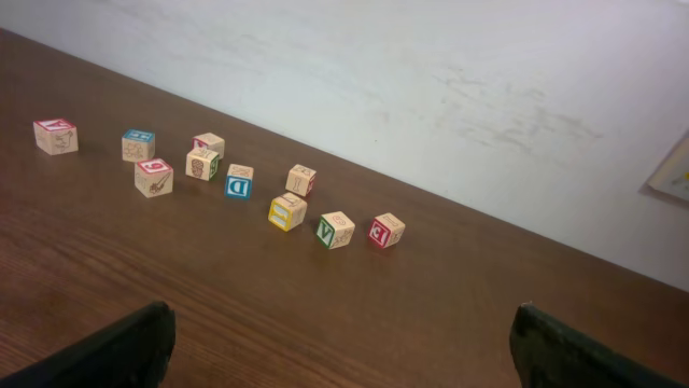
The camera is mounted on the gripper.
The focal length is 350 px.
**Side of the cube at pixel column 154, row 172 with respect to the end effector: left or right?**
left

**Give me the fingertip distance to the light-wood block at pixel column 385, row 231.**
33.4 cm

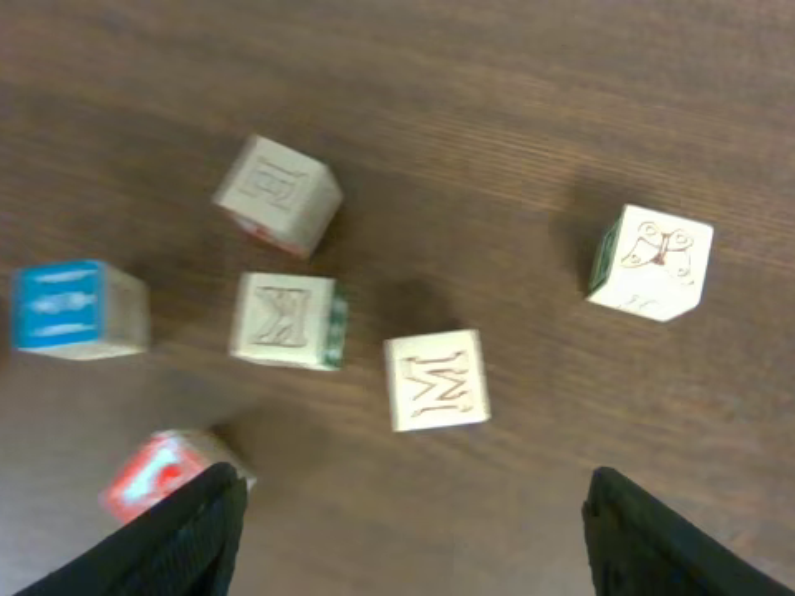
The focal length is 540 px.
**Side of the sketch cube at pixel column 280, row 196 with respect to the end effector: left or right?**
left

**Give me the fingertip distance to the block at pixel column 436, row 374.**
8.4 cm

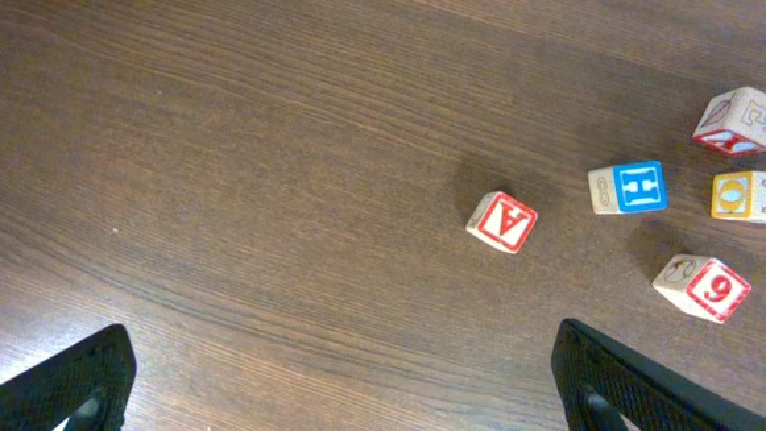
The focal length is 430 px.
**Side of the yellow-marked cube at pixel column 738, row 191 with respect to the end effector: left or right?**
right

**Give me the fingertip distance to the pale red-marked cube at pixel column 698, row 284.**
27.6 cm

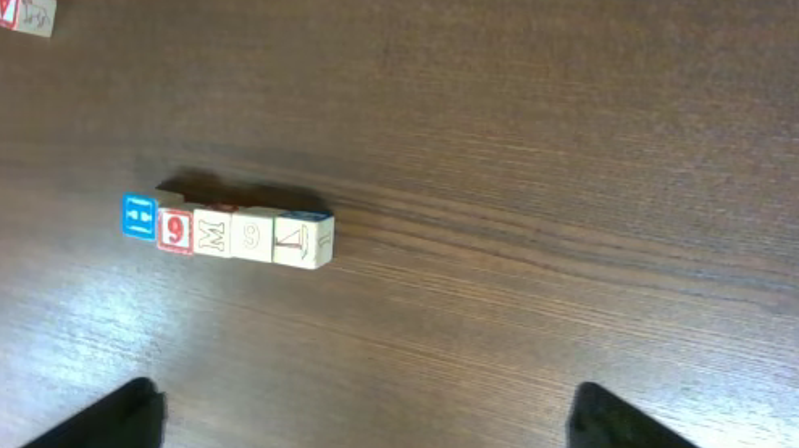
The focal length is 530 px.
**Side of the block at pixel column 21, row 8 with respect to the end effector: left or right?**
left

